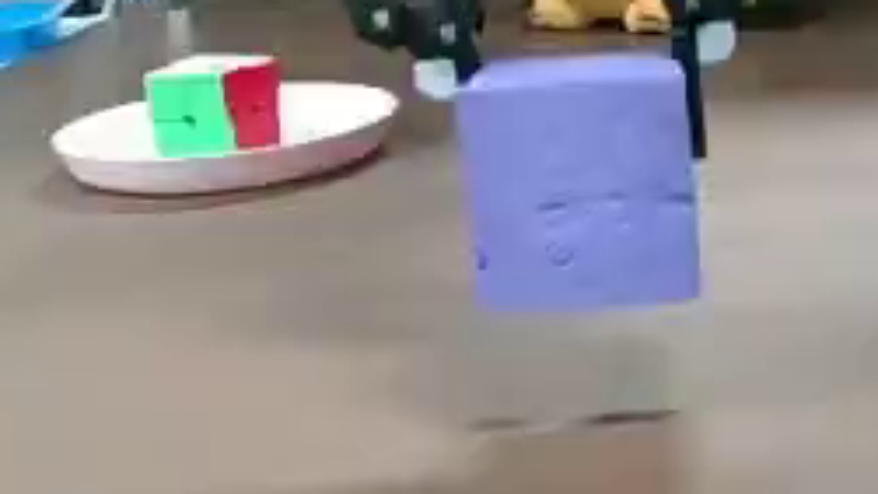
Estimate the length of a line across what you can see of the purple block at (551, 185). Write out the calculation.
Actual size: about 5.5 cm
Endpoints: (466, 193), (693, 172)
Apparent size = sqrt((693 - 466)^2 + (193 - 172)^2) = 228 px
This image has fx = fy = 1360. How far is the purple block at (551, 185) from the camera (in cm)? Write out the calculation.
Distance = focal length * actual size / apparent size = 1360 * 5.5 / 228 = 32.8 cm
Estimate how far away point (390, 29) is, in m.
0.37
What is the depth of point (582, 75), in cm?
33.2
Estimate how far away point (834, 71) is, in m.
0.88
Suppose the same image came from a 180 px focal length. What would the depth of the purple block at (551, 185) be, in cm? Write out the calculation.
Distance = focal length * actual size / apparent size = 180 * 5.5 / 228 = 4.3 cm
